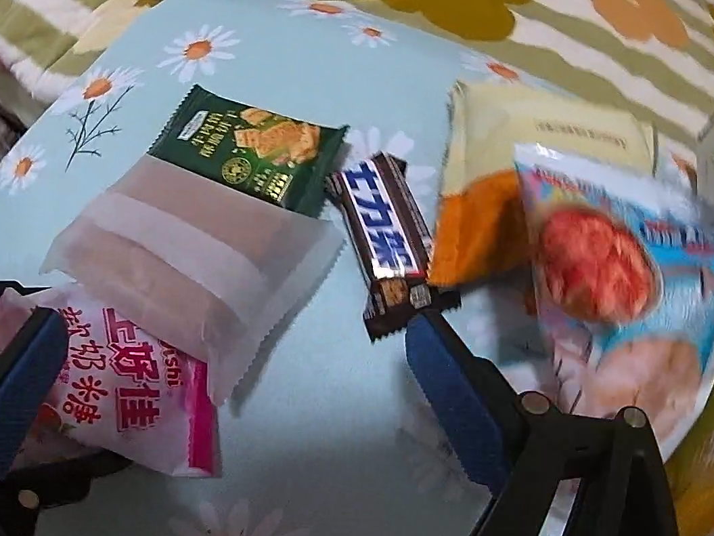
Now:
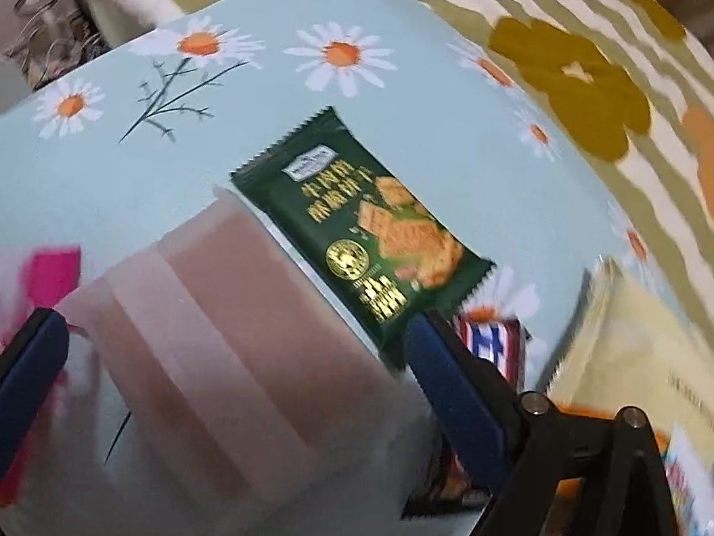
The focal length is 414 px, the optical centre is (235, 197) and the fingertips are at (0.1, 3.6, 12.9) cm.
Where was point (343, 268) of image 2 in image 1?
[235, 176]
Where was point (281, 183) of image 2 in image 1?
[178, 146]
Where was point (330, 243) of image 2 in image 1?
[221, 165]
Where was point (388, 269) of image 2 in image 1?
[267, 163]
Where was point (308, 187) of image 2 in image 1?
[196, 139]
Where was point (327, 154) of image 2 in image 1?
[202, 115]
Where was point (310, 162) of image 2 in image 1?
[192, 125]
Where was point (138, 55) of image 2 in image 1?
[58, 114]
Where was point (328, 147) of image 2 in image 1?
[202, 110]
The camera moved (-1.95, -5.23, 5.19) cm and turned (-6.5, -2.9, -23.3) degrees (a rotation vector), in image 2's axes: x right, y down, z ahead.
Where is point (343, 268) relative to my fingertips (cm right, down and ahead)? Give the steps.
Same point in image 1: (235, 176)
Lens distortion: small
With the camera's turn undone = (235, 176) rotated by (6.5, 2.9, 23.3) degrees = (273, 136)
Shift in y = 136 - 268 = -132 px
Pixels from centre = 136 - 197 = -61 px
Depth = (focal length * move down - pixels from centre * move ahead) / shift = (414 * (-5.23) - (-61) * 5.19) / (-132) = (-2165.22 - (-316.59)) / (-132) = -1848.63 / (-132) = 14.0 cm
Right of the camera ≈ 3.8 cm
Down from the camera ≈ 2.5 cm
Offset = (right, down, depth) - fingertips = (3.8, 2.5, 14.0) - (0.1, 3.6, 12.9) = (3.7, -1.1, 1.1) cm
Between the fingers? maybe
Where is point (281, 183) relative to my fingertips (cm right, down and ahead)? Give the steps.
Same point in image 1: (178, 146)
Lens distortion: small
With the camera's turn undone = (178, 146) rotated by (6.5, 2.9, 23.3) degrees = (232, 84)
Shift in y = 84 - 183 = -99 px
Pixels from centre = 84 - 197 = -113 px
Depth = (focal length * move down - pixels from centre * move ahead) / shift = (414 * (-5.23) - (-113) * 5.19) / (-99) = (-2165.22 - (-586.47)) / (-99) = -1578.75 / (-99) = 15.9 cm
Right of the camera = (x - centre x) * depth / focal length = (281 - 235) * 15.9 / 414 = 1.8 cm
Down from the camera = (y - centre y) * depth / focal length = (183 - 197) * 15.9 / 414 = -0.5 cm
Offset = (right, down, depth) - fingertips = (1.8, -0.5, 15.9) - (0.1, 3.6, 12.9) = (1.7, -4.1, 3.0) cm
Between the fingers? no
